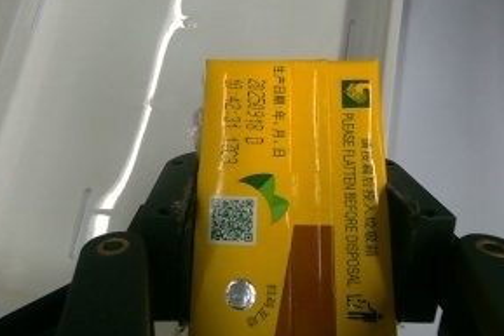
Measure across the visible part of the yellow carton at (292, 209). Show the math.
True size ≈ 4.1 cm
Opposite edges: (197, 209), (386, 209)
Size in pixels = 386 - 197 = 189 px
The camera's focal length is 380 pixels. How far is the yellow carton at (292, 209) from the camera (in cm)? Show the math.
Depth = focal length * true size / size in pixels = 380 * 4.1 / 189 = 8.2 cm
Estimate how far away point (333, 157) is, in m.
0.085
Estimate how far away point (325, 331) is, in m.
0.075
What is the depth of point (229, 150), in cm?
8.6
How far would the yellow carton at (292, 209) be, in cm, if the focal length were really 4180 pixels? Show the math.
Depth = focal length * true size / size in pixels = 4180 * 4.1 / 189 = 90.7 cm
